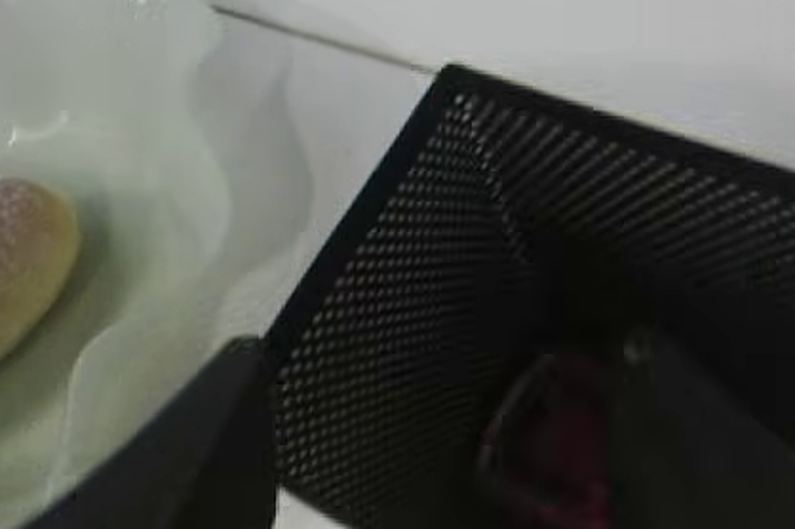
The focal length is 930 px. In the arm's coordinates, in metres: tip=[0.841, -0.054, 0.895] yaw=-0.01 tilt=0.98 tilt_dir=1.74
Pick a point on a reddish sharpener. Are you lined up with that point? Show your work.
Reddish sharpener: pixel (556, 448)
Spot straight below the gripper: (540, 502)
Gap right in the picture ≈ 0.004 m
Gap up in the picture ≈ 0.011 m
Picture right, in the arm's axes = (cos(yaw), sin(yaw)) = (cos(-0.01), sin(-0.01)) = (1.000, -0.010)
Picture up, in the arm's axes = (-sin(yaw), cos(yaw)) = (0.010, 1.000)
Move = gap right × picture right + gap up × picture up = 0.004 × (1.000, -0.010) + 0.011 × (0.010, 1.000) = (0.004, 0.011) m
Goal = tip + move = (0.841, -0.054) + (0.004, 0.011) = (0.845, -0.043) m
Distance to move = √(0.004² + 0.011²) = 0.012 m
Lined up (within 0.02 m)? 0.012 < 0.02, so yes
